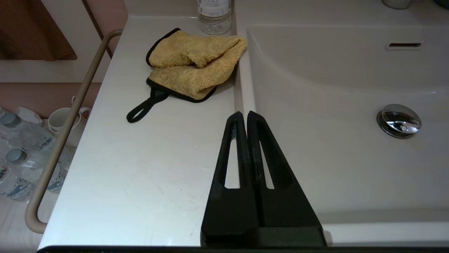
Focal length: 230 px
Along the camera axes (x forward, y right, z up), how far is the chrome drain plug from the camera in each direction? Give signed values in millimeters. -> [397, 306, 17]
